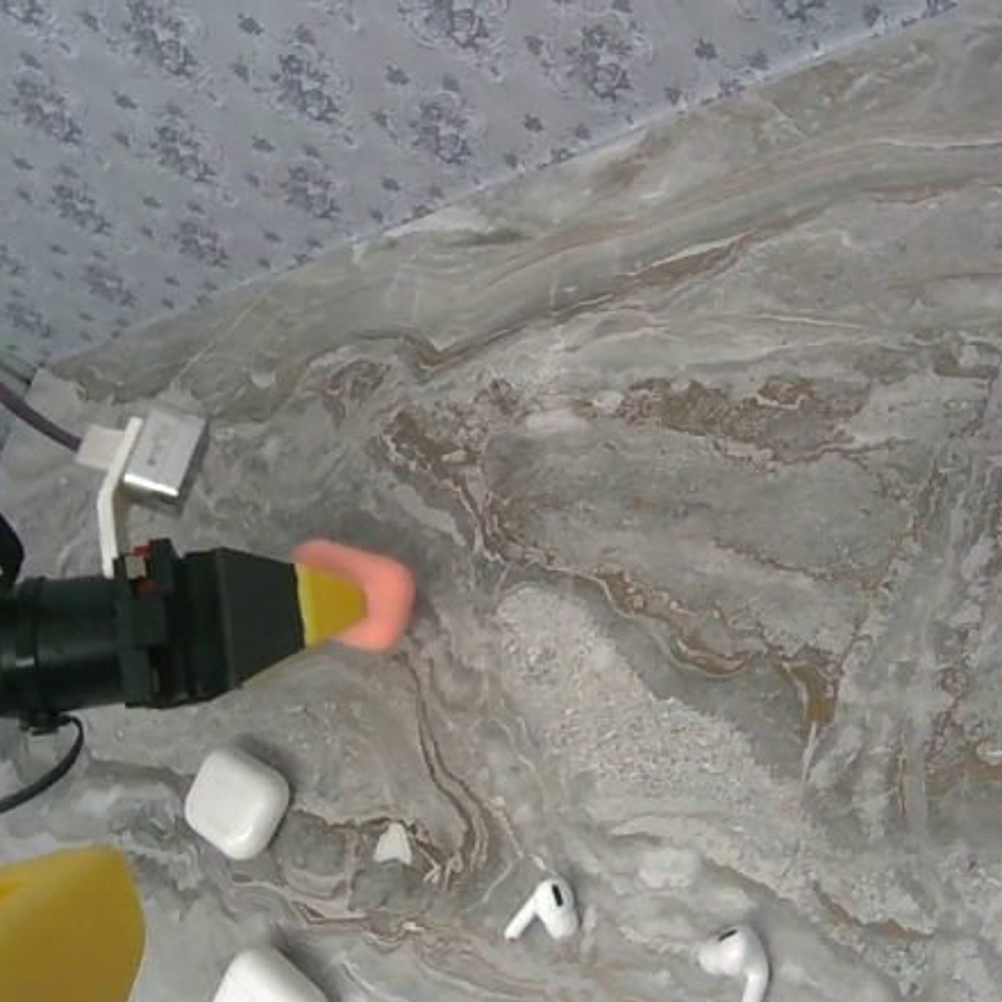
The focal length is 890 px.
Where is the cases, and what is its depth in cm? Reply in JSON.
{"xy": [237, 803], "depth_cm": 43.0}
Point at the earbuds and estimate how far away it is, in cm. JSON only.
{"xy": [544, 912], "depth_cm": 33.6}
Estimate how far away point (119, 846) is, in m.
0.49
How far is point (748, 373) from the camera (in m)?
0.41
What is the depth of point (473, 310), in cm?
52.9
